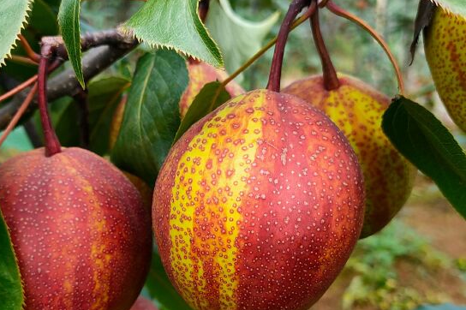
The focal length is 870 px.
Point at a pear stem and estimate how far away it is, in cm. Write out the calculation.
Position in the image: (44, 104)
Opposite edges: (43, 45), (50, 156)
Size in pixels = sqrt((50 - 43)^2 + (156 - 45)^2) = 111 px
Physical size: about 4.2 cm
Distance from the camera = focal length * physical size / size in pixels = 870 * 4.2 / 111 = 32.9 cm
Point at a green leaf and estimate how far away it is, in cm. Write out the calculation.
Position in the image: (152, 115)
Opposite edges: (136, 173), (167, 50)
Size in pixels = sqrt((167 - 136)^2 + (173 - 50)^2) = 127 px
Physical size: about 5.3 cm
Distance from the camera = focal length * physical size / size in pixels = 870 * 5.3 / 127 = 36.3 cm
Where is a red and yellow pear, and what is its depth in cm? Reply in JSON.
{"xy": [257, 210], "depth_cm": 27.4}
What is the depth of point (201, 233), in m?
0.284
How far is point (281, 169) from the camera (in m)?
0.276
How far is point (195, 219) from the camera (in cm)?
28.4
